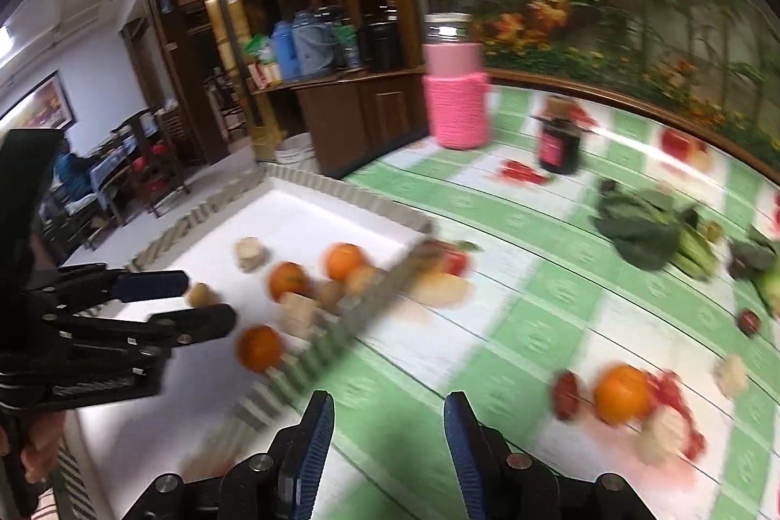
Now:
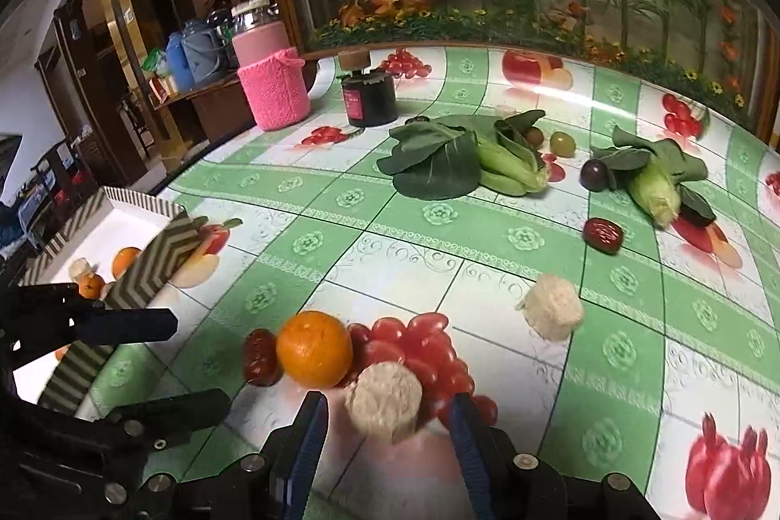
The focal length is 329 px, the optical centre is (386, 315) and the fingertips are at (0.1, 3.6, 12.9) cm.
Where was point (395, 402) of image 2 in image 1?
[678, 437]
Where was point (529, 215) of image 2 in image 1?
[704, 297]
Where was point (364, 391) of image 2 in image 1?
[663, 428]
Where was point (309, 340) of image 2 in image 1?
[636, 388]
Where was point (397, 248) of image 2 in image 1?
[636, 312]
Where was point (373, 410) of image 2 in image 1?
[669, 443]
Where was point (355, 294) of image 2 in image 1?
[621, 349]
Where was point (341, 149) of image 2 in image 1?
[548, 193]
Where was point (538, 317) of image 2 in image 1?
[728, 384]
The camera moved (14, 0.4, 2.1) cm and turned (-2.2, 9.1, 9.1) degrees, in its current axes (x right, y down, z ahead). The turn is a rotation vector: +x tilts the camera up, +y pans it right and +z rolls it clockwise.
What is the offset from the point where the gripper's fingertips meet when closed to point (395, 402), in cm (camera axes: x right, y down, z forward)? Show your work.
Same point in image 1: (678, 437)
Lens distortion: too large to triangulate
Estimated depth ≈ 11.8 cm
Right of the camera = (x - centre x) * depth / focal length = (395 - 386) * 11.8 / 329 = 0.3 cm
Down from the camera = (y - centre y) * depth / focal length = (402 - 315) * 11.8 / 329 = 3.1 cm
From the fingertips = (right, down, depth) - fingertips = (0.3, 3.1, 11.8) - (0.1, 3.6, 12.9) = (0.2, -0.5, -1.1) cm
Would closing now pinch that exact spot? yes
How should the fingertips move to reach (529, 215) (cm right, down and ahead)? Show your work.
Same point in image 1: (704, 297)
Lens distortion: too large to triangulate
Estimated depth ≈ 19.8 cm
Right of the camera ≈ 9.6 cm
Down from the camera ≈ -6.7 cm
From the fingertips = (right, down, depth) - fingertips = (9.6, -6.7, 19.8) - (0.1, 3.6, 12.9) = (9.5, -10.3, 6.9) cm
Would closing now pinch that exact spot? no
